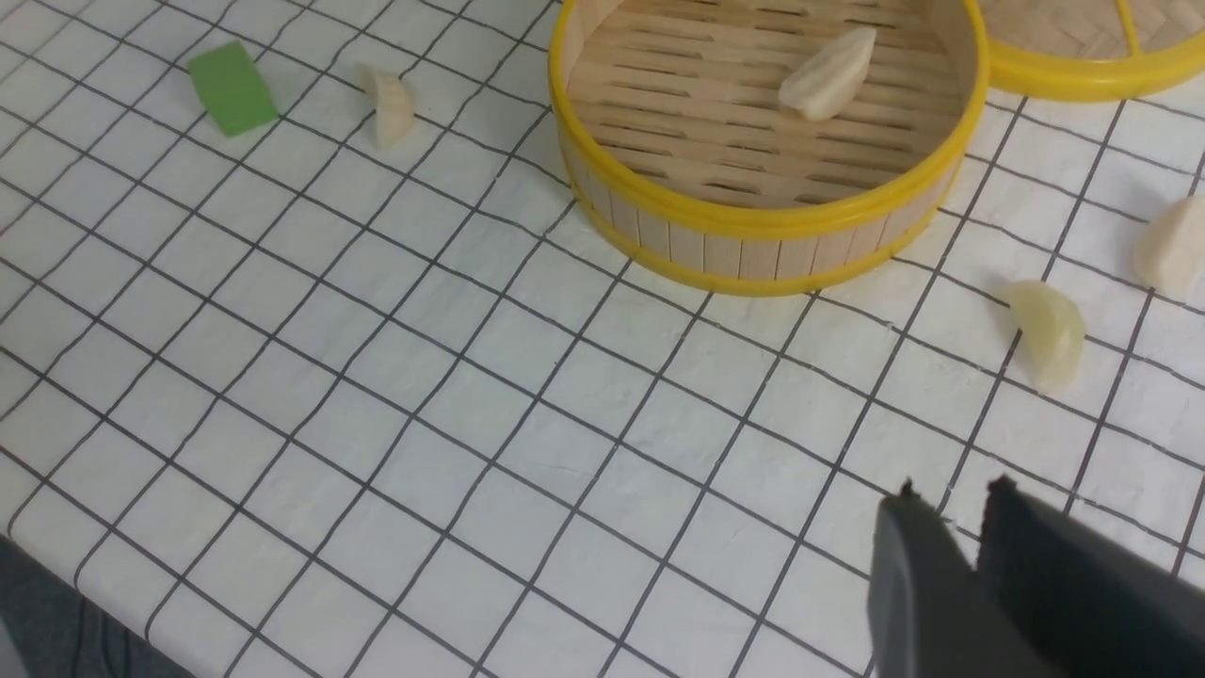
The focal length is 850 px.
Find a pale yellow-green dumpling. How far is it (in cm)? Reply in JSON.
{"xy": [1048, 316], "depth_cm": 41.0}
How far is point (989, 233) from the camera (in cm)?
45.5
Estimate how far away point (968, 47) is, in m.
0.440
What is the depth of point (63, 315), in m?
0.480
